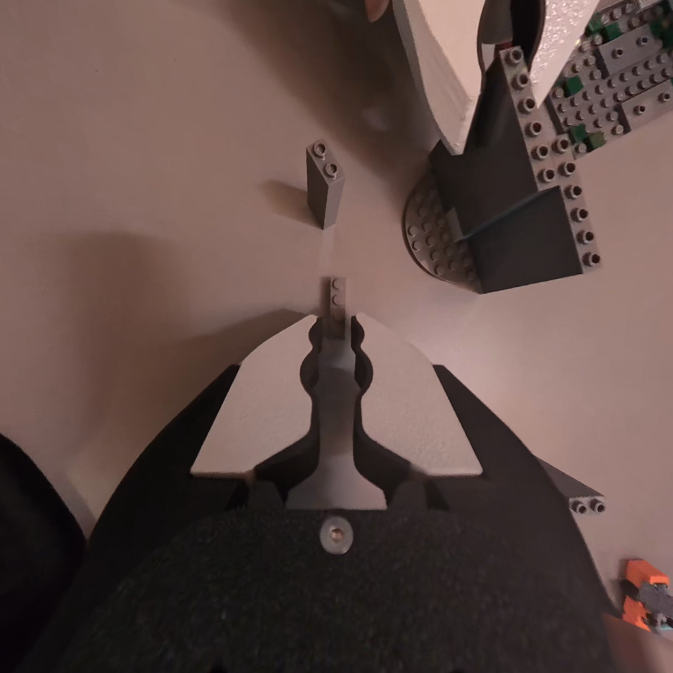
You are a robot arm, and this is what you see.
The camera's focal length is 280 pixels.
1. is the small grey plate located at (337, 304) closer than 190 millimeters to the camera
Yes
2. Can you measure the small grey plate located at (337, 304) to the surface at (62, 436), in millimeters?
157 millimeters
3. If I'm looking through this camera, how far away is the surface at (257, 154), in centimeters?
14.8 centimeters
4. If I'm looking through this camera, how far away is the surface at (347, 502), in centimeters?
15.9 centimeters
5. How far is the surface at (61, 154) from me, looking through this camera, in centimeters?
14.1 centimeters
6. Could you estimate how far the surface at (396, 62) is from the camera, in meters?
0.152 meters
